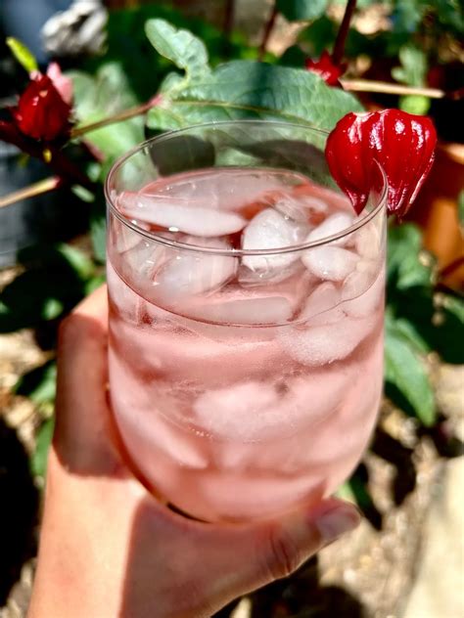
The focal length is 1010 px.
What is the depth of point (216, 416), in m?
0.305
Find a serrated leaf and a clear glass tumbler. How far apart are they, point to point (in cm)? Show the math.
Serrated leaf: at (255, 98), depth ≈ 35.1 cm
Clear glass tumbler: at (241, 318), depth ≈ 29.5 cm
Gap across the image ≈ 7.6 cm
Depth gap = 35.1 - 29.5 = 5.6 cm
Straight-line distance = sqrt(gap across the image^2 + depth gap^2) = sqrt(7.6^2 + 5.6^2) = 9.4 cm
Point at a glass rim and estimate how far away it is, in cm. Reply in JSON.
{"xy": [231, 249], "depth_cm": 28.8}
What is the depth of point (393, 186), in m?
0.306
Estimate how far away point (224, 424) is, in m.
0.305
